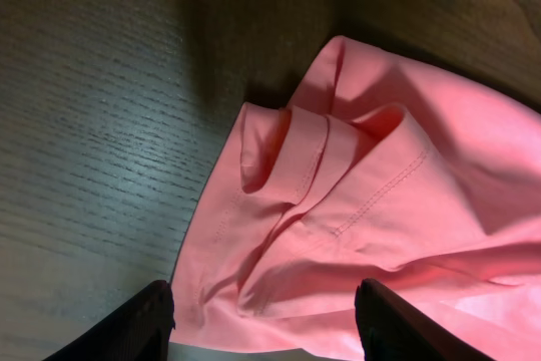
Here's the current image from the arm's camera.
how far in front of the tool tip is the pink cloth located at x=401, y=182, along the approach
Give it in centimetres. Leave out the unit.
5.9
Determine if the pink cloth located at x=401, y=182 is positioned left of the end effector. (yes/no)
No
